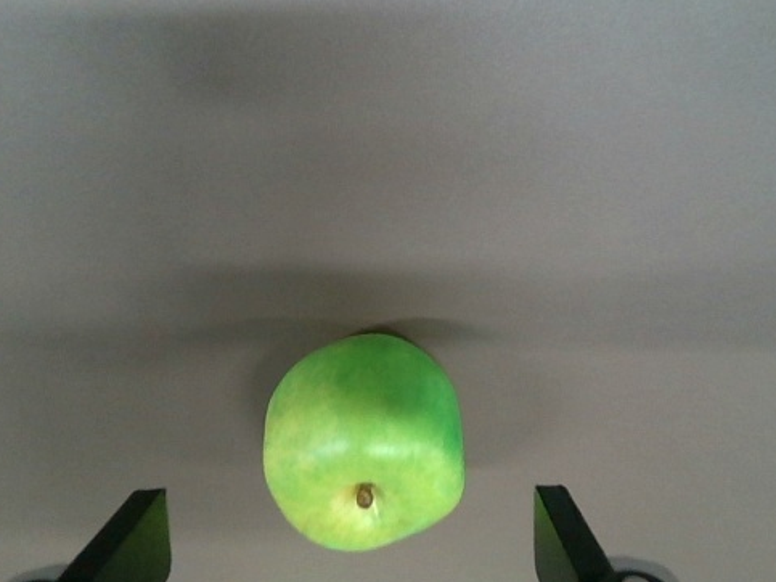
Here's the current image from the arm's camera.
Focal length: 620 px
depth of the apple - 216 mm
the apple est. width - 76 mm
